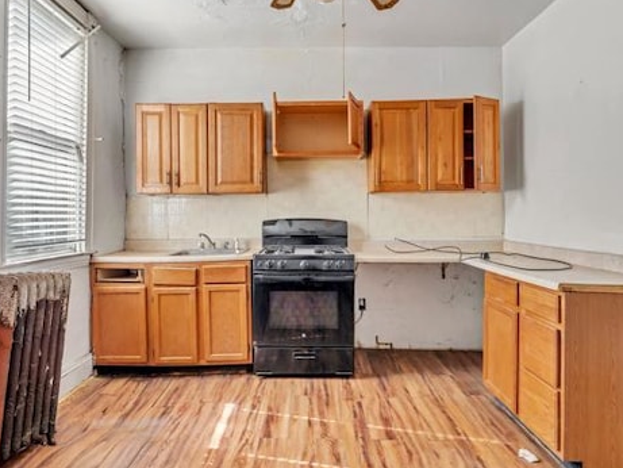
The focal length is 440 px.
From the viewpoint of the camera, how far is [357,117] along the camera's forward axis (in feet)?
11.3

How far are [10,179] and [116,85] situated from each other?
5.40 feet

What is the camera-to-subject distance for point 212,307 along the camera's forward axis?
11.0 ft

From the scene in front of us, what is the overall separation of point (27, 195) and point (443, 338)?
11.0 feet

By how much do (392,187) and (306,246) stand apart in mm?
894

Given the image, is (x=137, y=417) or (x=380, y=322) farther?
(x=380, y=322)

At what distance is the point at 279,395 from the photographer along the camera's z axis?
300cm

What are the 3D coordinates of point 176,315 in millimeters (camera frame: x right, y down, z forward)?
(-1017, 611, 3321)

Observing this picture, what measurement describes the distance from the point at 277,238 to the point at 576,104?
2417mm

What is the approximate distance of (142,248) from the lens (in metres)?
3.89

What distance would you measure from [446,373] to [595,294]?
62.9 inches

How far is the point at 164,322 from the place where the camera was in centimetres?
332

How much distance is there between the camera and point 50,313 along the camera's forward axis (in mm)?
2313

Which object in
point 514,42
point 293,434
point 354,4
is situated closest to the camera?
point 293,434

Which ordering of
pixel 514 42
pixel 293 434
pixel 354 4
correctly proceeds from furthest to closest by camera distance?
pixel 514 42
pixel 354 4
pixel 293 434

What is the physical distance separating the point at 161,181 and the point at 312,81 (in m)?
1.57

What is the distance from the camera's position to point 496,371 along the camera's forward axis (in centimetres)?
277

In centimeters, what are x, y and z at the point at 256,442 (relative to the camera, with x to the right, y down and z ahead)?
(-30, 111, 238)

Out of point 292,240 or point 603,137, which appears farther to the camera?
point 292,240

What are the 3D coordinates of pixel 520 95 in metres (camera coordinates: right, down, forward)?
(1.69, -1.12, 3.52)

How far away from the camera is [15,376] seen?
2.11 m

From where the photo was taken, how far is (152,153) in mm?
3548

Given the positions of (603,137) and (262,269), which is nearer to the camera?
(603,137)
